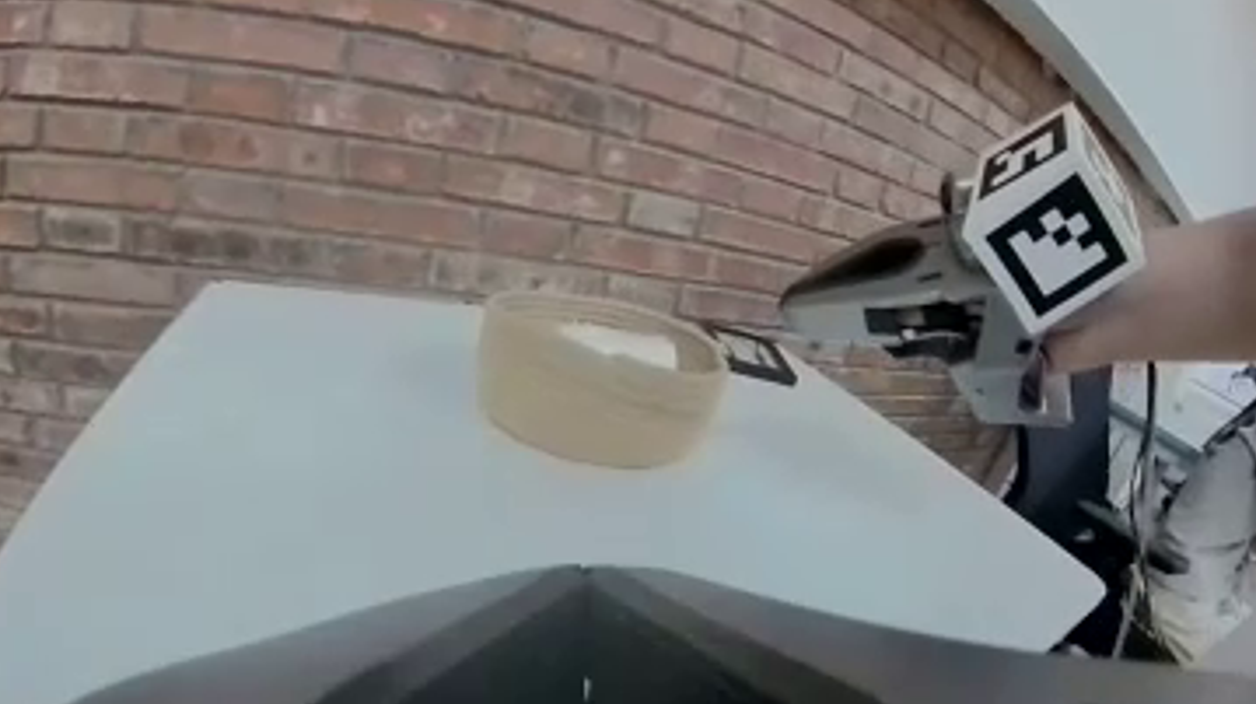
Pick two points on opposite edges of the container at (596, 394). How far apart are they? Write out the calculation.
True size ≈ 19.7 cm
Edge pixels: (475, 357), (715, 409)
Size in pixels = √((715 - 475)² + (409 - 357)²) = 246 px
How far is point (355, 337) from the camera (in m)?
0.508
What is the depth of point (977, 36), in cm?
82.6
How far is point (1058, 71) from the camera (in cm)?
90.3
